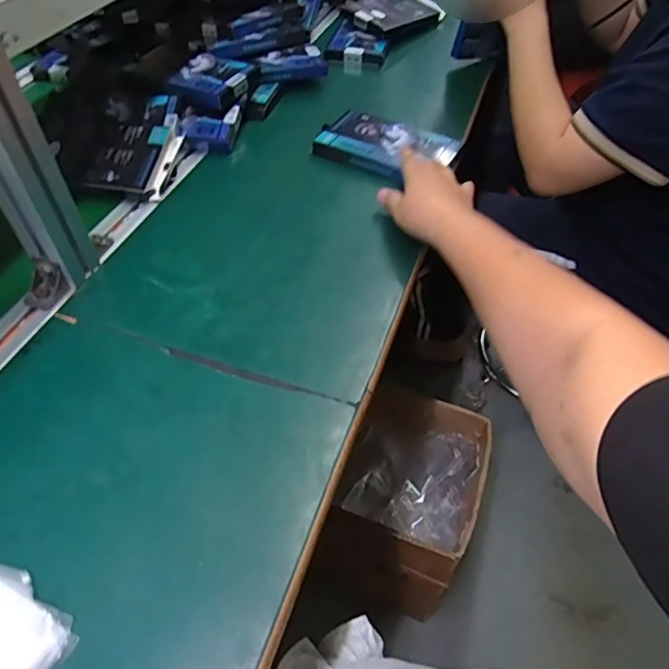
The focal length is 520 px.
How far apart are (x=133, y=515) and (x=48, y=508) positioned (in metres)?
0.060

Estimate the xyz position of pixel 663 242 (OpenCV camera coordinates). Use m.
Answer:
(0.467, -0.131, 0.747)

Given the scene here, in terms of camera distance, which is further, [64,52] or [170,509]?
[64,52]

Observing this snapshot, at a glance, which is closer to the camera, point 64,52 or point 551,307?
point 551,307

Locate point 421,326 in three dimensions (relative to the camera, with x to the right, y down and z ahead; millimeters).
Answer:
(209, -19, 1254)

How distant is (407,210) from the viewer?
0.509 metres

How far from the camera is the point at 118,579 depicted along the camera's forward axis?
33.6cm

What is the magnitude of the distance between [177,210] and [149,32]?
1.323ft

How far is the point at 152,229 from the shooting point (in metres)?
0.556

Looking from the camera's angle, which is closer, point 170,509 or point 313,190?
point 170,509

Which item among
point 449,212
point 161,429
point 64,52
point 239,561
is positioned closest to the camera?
point 239,561

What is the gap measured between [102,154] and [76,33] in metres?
0.341

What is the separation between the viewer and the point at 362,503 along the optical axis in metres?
0.862

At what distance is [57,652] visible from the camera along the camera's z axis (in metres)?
0.308

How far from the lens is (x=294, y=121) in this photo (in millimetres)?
701

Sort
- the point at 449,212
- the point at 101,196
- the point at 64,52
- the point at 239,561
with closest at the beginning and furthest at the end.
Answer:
the point at 239,561, the point at 449,212, the point at 101,196, the point at 64,52

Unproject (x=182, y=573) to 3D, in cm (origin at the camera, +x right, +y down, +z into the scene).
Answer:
(-9.9, 15.5, 34.0)

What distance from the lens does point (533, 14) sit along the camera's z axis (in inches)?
27.11

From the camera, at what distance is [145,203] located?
1.939ft

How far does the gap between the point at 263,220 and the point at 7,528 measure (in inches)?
14.40

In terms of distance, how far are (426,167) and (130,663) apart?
18.93 inches

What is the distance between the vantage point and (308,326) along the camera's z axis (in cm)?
47.7

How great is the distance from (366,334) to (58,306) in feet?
0.936
